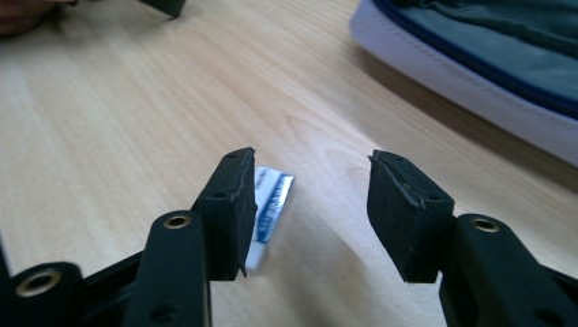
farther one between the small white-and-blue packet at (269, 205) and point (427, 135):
point (427, 135)
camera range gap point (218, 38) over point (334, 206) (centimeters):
7.8
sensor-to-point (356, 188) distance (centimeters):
13.7
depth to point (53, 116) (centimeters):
17.2
